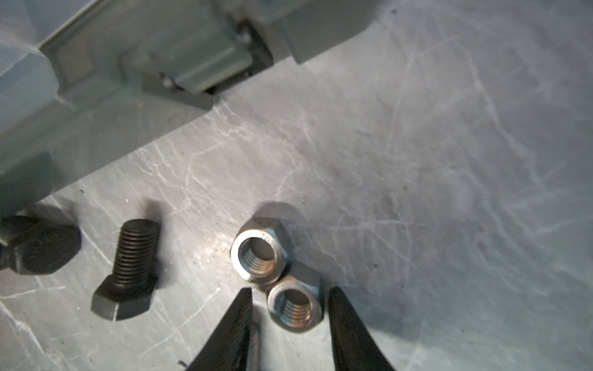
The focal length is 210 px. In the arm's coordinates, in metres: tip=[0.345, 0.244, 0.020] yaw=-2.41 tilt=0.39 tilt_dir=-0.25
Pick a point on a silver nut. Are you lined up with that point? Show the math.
Silver nut: at (293, 310)
Where the gripper would land: (287, 299)
Error right in the image ≈ 0.003 m
Error up in the image ≈ -0.004 m
Image right, in the arm's axes = (cos(yaw), sin(yaw)) = (cos(-2.41), sin(-2.41)) = (-0.744, -0.668)
Image up, in the arm's axes = (-sin(yaw), cos(yaw)) = (0.668, -0.744)
Move = error right · image right + error up · image up = 0.003 · (-0.744, -0.668) + (-0.004) · (0.668, -0.744) = (-0.005, 0.001) m
New position = tip + move = (0.345, 0.244) + (-0.005, 0.001) = (0.340, 0.245) m
Length of the move = √((-0.005)² + 0.001²) = 0.005 m
Lined up (within 0.02 m)? 0.005 < 0.02, so yes
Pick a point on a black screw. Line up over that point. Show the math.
Black screw: at (128, 270)
Where the gripper would land: (287, 299)
Error right in the image ≈ -0.076 m
Error up in the image ≈ 0.010 m
Image right, in the arm's axes = (cos(yaw), sin(yaw)) = (cos(-2.41), sin(-2.41)) = (-0.744, -0.668)
Image up, in the arm's axes = (-sin(yaw), cos(yaw)) = (0.668, -0.744)
Move = error right · image right + error up · image up = -0.076 · (-0.744, -0.668) + 0.010 · (0.668, -0.744) = (0.063, 0.043) m
New position = tip + move = (0.345, 0.244) + (0.063, 0.043) = (0.408, 0.287) m
Length of the move = √(0.063² + 0.043²) = 0.076 m
Already lined up (within 0.02 m)? 0.076 ≥ 0.02, so no
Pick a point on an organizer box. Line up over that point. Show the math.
Organizer box: at (96, 96)
Where the gripper would land: (287, 299)
Error right in the image ≈ -0.036 m
Error up in the image ≈ 0.075 m
Image right, in the arm's axes = (cos(yaw), sin(yaw)) = (cos(-2.41), sin(-2.41)) = (-0.744, -0.668)
Image up, in the arm's axes = (-sin(yaw), cos(yaw)) = (0.668, -0.744)
Move = error right · image right + error up · image up = -0.036 · (-0.744, -0.668) + 0.075 · (0.668, -0.744) = (0.077, -0.032) m
New position = tip + move = (0.345, 0.244) + (0.077, -0.032) = (0.422, 0.212) m
Length of the move = √(0.077² + (-0.032)²) = 0.083 m
Already lined up (within 0.02 m)? 0.083 ≥ 0.02, so no
